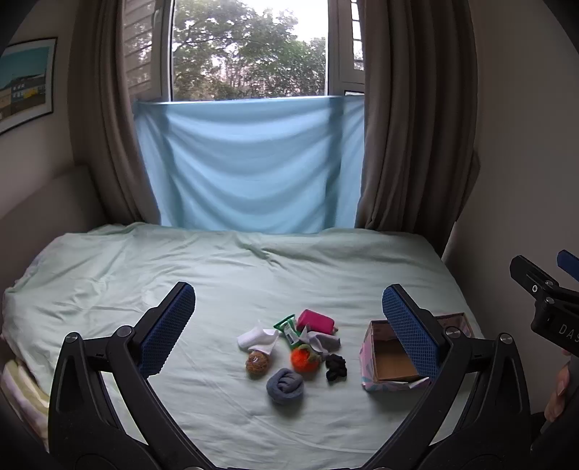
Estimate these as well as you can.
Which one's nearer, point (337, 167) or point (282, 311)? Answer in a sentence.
The nearer one is point (282, 311).

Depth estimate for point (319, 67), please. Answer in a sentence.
I'd say 89.1 cm.

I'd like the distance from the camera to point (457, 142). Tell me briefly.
Looks like 78.2 cm.

